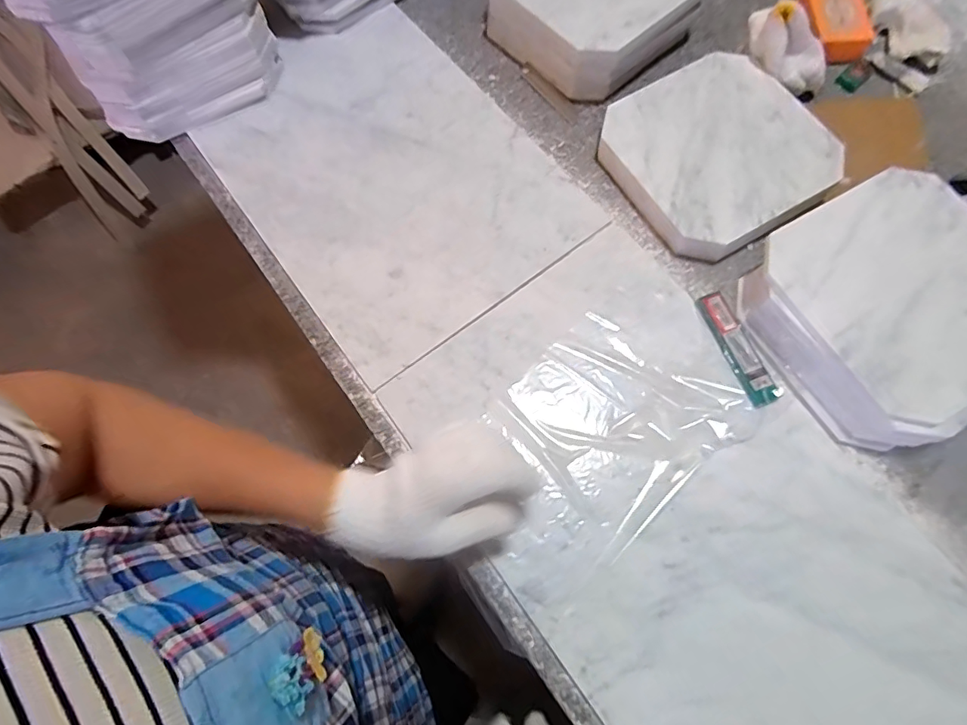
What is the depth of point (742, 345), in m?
0.465
